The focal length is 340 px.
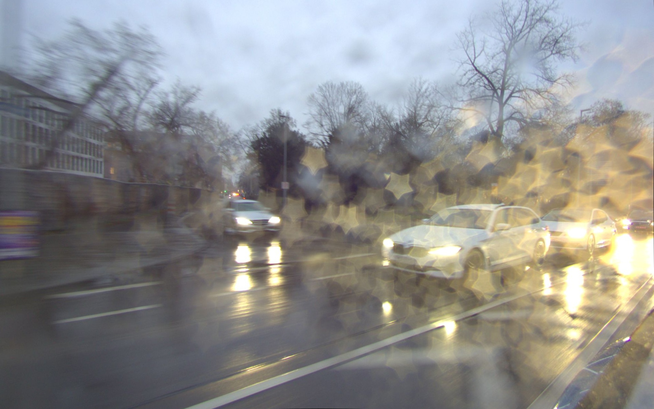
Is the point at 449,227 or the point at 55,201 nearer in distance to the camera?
the point at 449,227

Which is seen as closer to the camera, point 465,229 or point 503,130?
point 465,229

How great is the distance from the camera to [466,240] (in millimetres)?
6225

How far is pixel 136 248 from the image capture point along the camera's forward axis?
9823mm

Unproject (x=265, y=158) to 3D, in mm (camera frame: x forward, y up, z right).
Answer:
(43539, 5201, -7296)

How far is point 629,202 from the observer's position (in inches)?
1978

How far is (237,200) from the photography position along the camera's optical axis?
15.9 meters

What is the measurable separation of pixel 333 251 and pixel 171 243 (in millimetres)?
5419

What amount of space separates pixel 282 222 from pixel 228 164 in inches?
1701

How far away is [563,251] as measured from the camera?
10.4 metres

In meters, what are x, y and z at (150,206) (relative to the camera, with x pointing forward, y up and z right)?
(24.96, -0.40, -12.74)

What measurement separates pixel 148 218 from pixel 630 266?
25.6m

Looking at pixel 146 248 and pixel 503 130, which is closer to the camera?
pixel 146 248

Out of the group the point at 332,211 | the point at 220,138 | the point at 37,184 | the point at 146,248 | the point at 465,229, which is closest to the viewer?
the point at 465,229

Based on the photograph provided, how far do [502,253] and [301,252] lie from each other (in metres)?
5.17

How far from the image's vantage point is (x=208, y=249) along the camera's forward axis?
10.2m

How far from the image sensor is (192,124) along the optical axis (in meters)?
34.0

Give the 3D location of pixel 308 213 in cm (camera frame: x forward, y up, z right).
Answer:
(2879, -109, -121)

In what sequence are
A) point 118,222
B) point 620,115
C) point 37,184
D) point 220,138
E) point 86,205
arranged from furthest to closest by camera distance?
1. point 220,138
2. point 620,115
3. point 118,222
4. point 86,205
5. point 37,184

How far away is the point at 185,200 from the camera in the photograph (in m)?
38.2

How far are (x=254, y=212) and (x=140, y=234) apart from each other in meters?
4.44

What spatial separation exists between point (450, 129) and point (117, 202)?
2374 centimetres

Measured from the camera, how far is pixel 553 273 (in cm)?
1048
